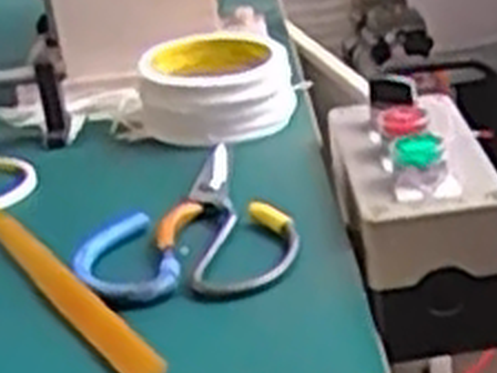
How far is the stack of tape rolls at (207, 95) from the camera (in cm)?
79.7
